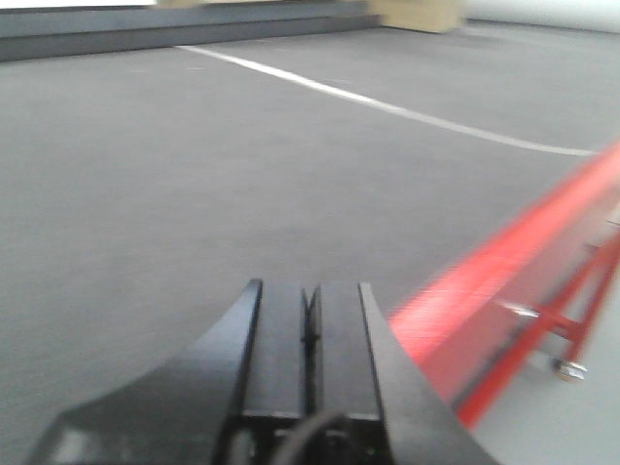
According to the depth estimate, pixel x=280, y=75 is 85.8 cm from the camera.
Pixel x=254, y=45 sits 110.4 cm from the camera.
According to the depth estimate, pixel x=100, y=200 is 41.7 cm from the camera.
